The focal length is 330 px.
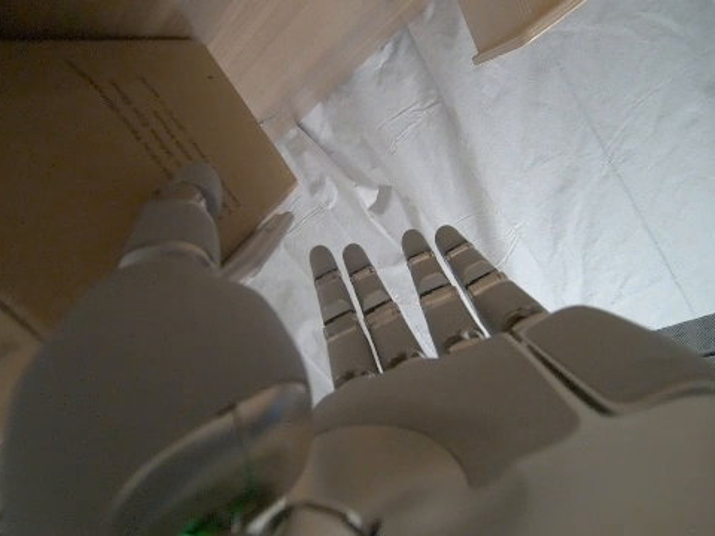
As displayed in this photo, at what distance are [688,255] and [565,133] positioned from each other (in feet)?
1.210

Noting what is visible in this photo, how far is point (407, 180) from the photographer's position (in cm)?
78.0

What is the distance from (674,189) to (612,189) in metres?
0.104

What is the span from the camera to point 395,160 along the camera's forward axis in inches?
30.21

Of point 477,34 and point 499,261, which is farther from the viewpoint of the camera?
point 499,261

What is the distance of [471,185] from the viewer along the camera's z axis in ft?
2.450

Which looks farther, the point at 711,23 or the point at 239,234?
the point at 711,23

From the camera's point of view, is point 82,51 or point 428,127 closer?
point 82,51

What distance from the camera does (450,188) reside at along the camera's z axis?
77.9 cm

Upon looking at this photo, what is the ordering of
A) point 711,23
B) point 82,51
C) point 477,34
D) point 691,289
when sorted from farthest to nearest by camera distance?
1. point 691,289
2. point 711,23
3. point 477,34
4. point 82,51

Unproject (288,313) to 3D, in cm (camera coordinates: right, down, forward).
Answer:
(-22.7, 13.9, 108.3)

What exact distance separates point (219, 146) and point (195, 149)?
0.014 meters

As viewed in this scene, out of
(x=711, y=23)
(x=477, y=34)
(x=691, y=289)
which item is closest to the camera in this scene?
(x=477, y=34)

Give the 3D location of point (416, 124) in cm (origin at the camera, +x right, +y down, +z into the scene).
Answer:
(12.9, -28.8, 73.3)

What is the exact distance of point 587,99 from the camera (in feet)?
2.039

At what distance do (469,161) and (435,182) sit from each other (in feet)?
0.288

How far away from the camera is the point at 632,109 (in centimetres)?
61.2

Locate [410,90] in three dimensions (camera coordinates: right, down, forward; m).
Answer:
(0.111, -0.342, 0.705)

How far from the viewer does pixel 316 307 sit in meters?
1.046

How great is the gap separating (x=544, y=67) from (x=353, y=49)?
0.362 metres

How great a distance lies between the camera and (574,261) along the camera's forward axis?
0.772m

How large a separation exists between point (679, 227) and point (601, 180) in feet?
0.613

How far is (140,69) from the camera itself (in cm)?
14.0
